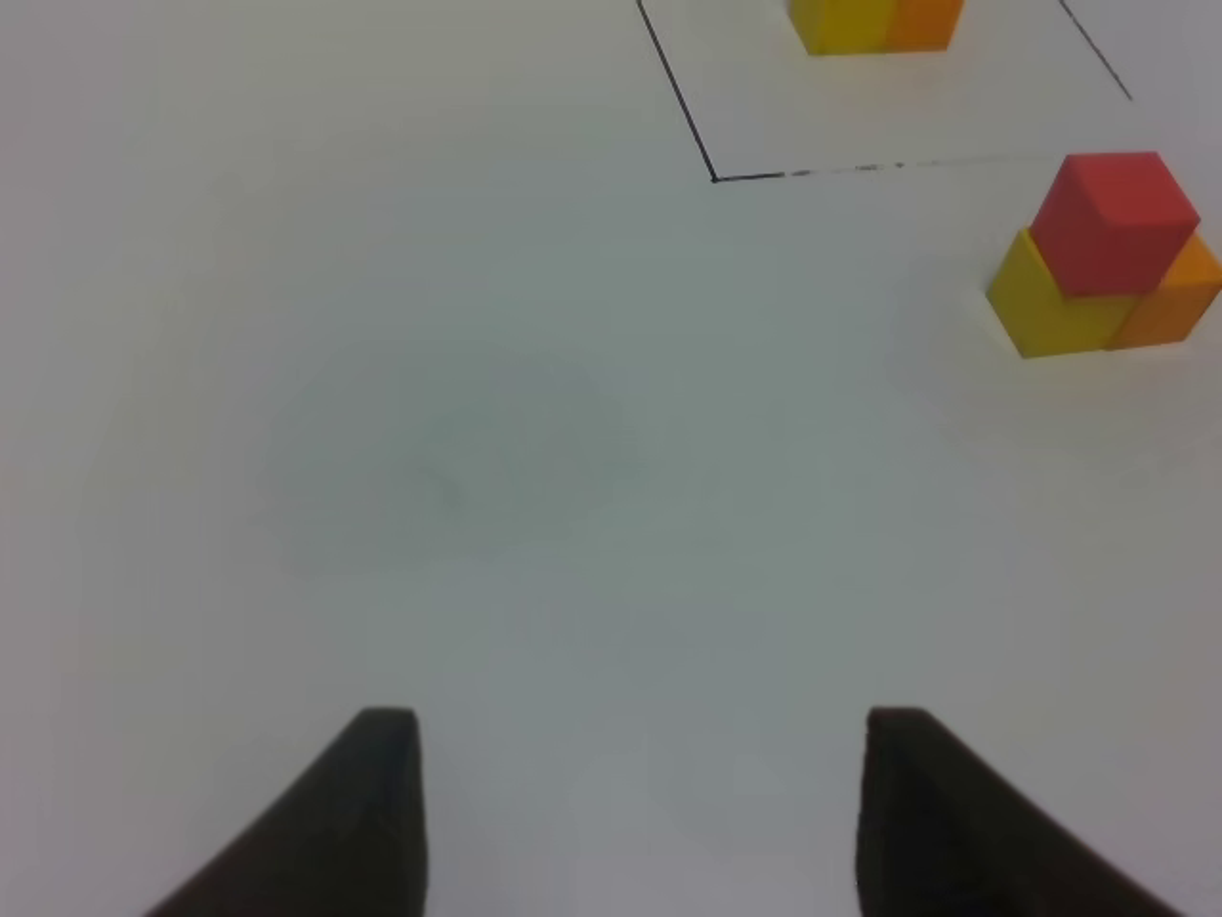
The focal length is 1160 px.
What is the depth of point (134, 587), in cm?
39.8
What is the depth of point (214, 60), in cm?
57.4
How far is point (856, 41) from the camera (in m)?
0.60
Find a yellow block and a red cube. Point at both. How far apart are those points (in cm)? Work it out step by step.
Yellow block: at (1045, 323), depth ≈ 47.4 cm
Red cube: at (1117, 218), depth ≈ 42.9 cm
Offset in the image plane ≈ 3.5 cm
Depth offset = 47.4 - 42.9 = 4.5 cm
Total distance = √(offset in the image plane² + depth offset²) = √(3.5² + 4.5²) = 5.7 cm
